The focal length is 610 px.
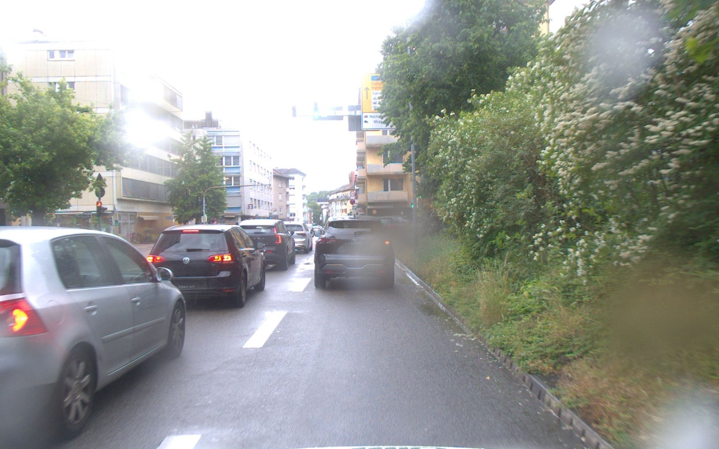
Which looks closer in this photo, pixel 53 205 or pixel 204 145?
pixel 53 205

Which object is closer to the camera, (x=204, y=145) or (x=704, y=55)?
(x=704, y=55)

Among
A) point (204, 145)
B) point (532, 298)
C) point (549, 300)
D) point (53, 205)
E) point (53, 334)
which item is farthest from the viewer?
point (204, 145)

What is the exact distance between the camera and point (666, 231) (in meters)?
4.91

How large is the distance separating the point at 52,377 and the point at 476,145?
28.2 feet

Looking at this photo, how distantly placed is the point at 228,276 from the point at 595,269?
6173 mm

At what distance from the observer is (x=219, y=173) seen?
74.6 m

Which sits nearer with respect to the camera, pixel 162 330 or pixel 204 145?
pixel 162 330

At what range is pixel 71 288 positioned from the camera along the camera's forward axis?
4.01m

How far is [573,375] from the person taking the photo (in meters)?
4.92

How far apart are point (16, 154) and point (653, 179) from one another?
28.3m

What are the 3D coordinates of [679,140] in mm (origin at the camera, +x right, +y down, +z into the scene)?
(2636, -657, 5015)

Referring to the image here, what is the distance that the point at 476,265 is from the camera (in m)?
11.0

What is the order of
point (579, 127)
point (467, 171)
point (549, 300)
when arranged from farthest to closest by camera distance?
point (467, 171)
point (549, 300)
point (579, 127)

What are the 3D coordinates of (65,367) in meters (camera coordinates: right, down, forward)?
(-1.92, 0.89, 4.04)

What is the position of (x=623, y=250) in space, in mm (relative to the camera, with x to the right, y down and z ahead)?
(2357, 224, 5445)

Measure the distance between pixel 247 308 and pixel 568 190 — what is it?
6087mm

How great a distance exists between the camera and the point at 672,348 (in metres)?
4.36

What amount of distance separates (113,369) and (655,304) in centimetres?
454

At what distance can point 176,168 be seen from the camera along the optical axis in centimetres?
7466

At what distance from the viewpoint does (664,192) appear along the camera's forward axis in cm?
542

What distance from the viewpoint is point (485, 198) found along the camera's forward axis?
11.0 metres

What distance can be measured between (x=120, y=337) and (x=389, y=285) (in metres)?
8.77
